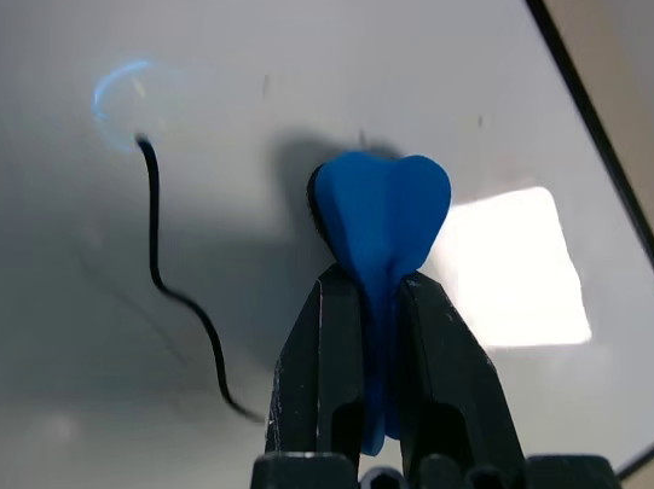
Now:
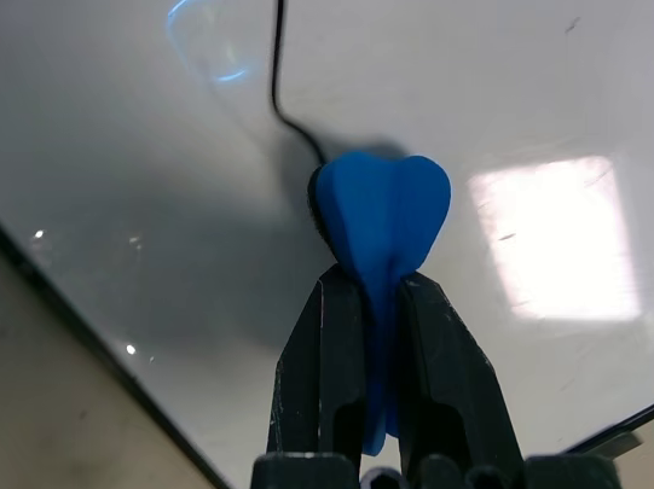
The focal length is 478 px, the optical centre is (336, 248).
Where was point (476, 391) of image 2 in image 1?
on the gripper
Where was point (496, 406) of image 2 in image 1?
on the gripper
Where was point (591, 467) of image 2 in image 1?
on the gripper
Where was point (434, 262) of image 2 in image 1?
hidden
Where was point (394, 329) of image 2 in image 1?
on the gripper
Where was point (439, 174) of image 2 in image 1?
on the gripper
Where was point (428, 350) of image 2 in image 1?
on the gripper
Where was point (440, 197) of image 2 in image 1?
on the gripper
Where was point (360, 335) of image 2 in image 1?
on the gripper
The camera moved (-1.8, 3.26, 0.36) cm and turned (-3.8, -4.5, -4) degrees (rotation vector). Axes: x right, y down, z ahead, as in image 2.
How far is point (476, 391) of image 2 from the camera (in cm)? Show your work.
Match in image 1: it moves with the camera, so can't triangulate
Depth by eye ≈ 8.0 cm
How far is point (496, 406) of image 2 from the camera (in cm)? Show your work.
Match in image 1: it moves with the camera, so can't triangulate
Depth by eye ≈ 7.8 cm
